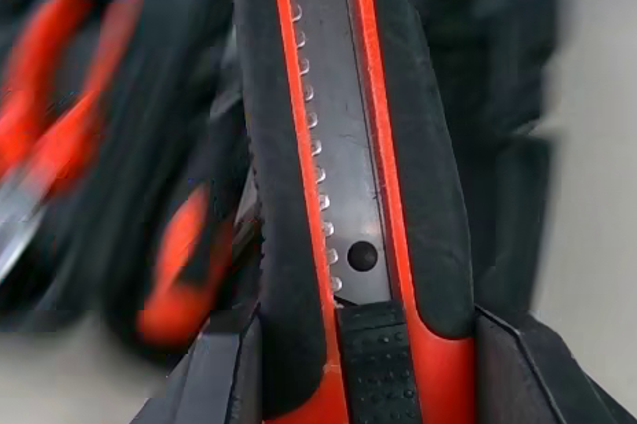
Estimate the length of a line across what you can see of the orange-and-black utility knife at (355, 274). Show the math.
True span ≈ 3.8 cm
Edge pixels: (261, 280), (469, 267)
Span in the image = √((469 - 261)² + (280 - 267)²) = 208 px
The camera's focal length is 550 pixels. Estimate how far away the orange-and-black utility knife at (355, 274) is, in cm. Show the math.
Distance from the camera = focal length · true span / span in the image = 550 · 3.8 / 208 = 10.0 cm
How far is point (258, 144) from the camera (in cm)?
10.4
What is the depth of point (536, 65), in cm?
18.9
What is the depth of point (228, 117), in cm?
19.9
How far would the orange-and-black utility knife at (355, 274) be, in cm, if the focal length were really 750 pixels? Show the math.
Distance from the camera = focal length · true span / span in the image = 750 · 3.8 / 208 = 13.7 cm
